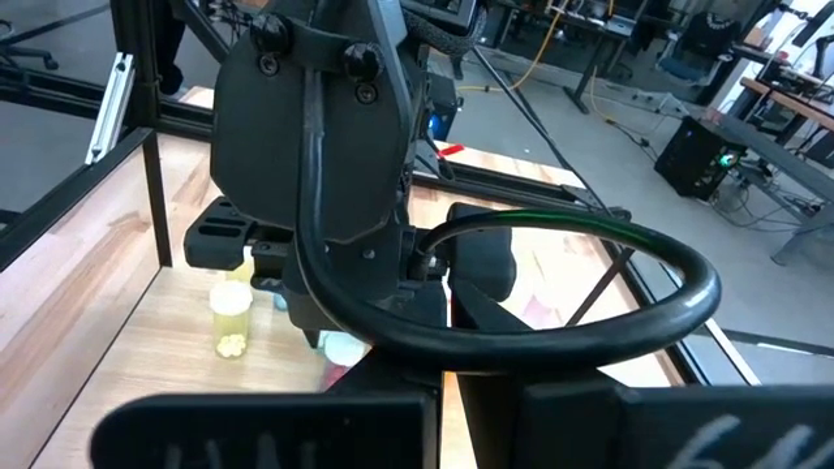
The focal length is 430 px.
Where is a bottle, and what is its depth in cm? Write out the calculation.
Pixel: (230, 297)
Edges: (213, 319), (249, 319)
Apparent size = 249 − 213 = 36 px
Actual size ≈ 2.4 cm
Depth = focal length × actual size / apparent size = 430 × 2.4 / 36 = 28.7 cm
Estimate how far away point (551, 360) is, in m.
0.064
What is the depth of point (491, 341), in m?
0.066
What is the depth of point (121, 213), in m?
0.473
